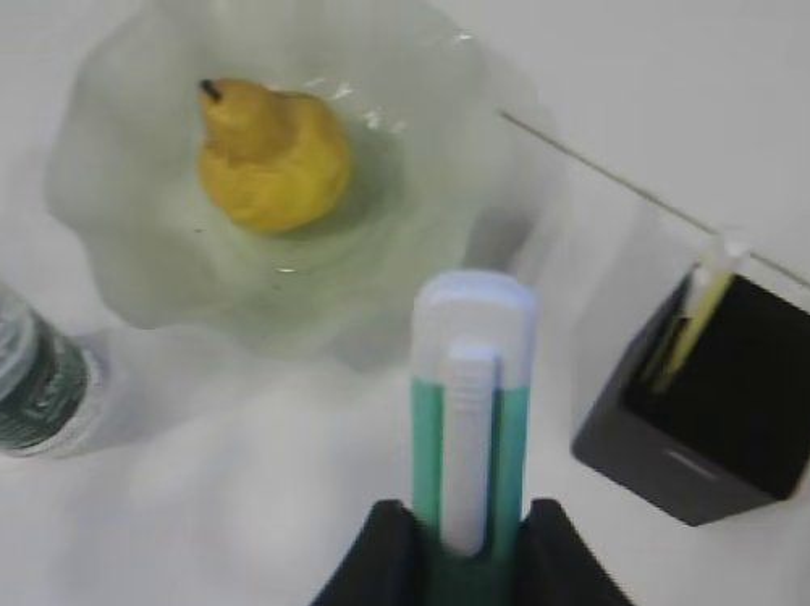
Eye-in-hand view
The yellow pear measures 7.1 cm across.
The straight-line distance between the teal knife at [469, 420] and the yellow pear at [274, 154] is 30.1 cm.
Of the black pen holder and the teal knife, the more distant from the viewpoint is the black pen holder.
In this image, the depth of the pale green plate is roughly 38.1 cm.
